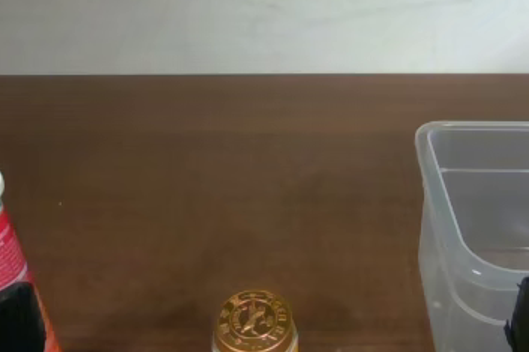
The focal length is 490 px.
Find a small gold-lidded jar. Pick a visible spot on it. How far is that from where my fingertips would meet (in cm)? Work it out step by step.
Where the fingertips would meet: at (277, 306), depth ≈ 9.5 cm
Small gold-lidded jar: at (255, 330), depth ≈ 23.8 cm
Forward = object depth − fingertip depth = 23.8 − 9.5 = 14.3 cm
Right of the fingertips ≈ -1.2 cm
Down from the fingertips ≈ 6.2 cm
Total distance = √(forward² + right² + down²) = √(14.3² + (-1.2)² + 6.2²) = 15.6 cm
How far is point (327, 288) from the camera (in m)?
0.326
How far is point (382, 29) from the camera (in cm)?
61.2
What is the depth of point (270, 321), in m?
0.242
